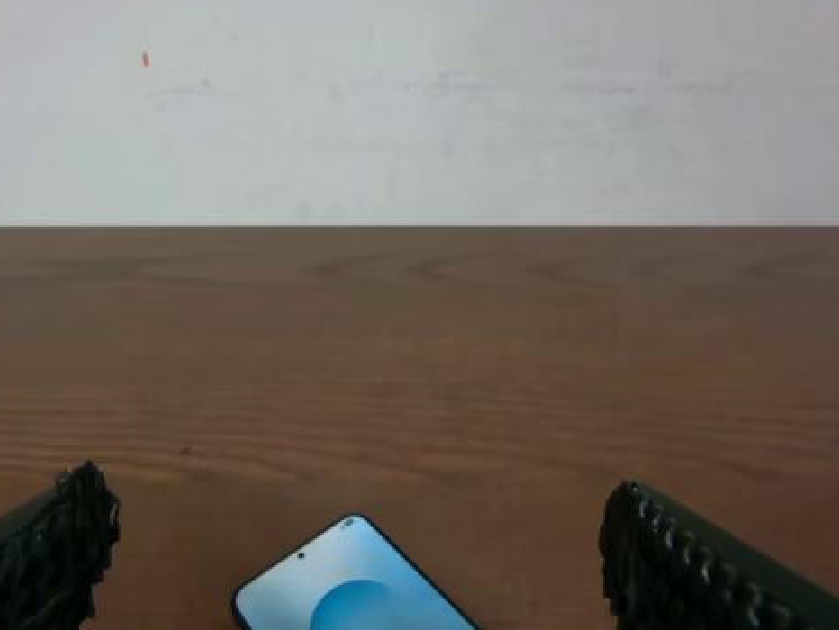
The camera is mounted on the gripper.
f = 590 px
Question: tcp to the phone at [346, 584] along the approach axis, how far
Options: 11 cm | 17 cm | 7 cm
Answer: 11 cm

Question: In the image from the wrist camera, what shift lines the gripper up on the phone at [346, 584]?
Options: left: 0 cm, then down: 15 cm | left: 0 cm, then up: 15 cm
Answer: left: 0 cm, then down: 15 cm

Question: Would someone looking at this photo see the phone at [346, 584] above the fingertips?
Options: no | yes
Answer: no

